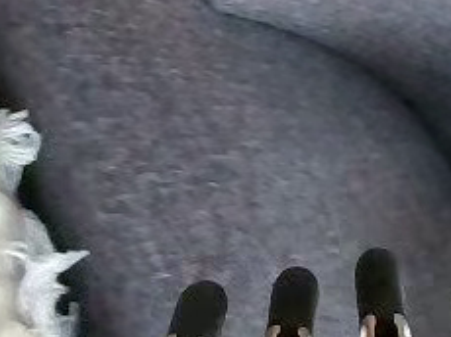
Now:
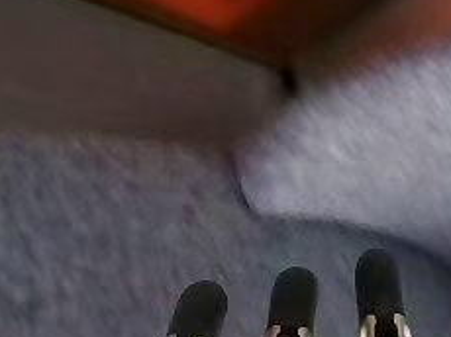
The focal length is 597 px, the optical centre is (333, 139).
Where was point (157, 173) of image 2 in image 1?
out of view
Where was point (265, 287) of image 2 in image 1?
[233, 53]
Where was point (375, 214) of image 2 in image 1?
[313, 14]
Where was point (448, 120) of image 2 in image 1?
out of view
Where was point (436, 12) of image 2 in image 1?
out of view
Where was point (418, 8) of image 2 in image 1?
out of view
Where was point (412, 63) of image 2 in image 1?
out of view
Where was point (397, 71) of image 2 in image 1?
out of view
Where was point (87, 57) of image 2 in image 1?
out of view
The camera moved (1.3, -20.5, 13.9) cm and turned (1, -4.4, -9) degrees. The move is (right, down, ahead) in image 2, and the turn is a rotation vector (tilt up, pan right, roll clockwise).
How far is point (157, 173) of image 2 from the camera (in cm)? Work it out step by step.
Match in image 1: out of view, so can't triangulate
Depth by eye ≈ 45.4 cm
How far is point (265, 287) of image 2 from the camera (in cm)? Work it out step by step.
Match in image 1: (233, 53)
Lens distortion: small
With the camera's turn undone = (233, 53) rotated by (-1, 4.4, 9) degrees = (293, 53)
Shift in y = 53 - 287 = -234 px
Pixels from centre = 53 - 139 = -86 px
Depth = (focal length × move down - pixels from centre × move ahead) / shift = (597 × (-20.5) - (-86) × 13.9) / (-234) = (-12238.5 - (-1195.4)) / (-234) = -11043.1 / (-234) = 47.2 cm
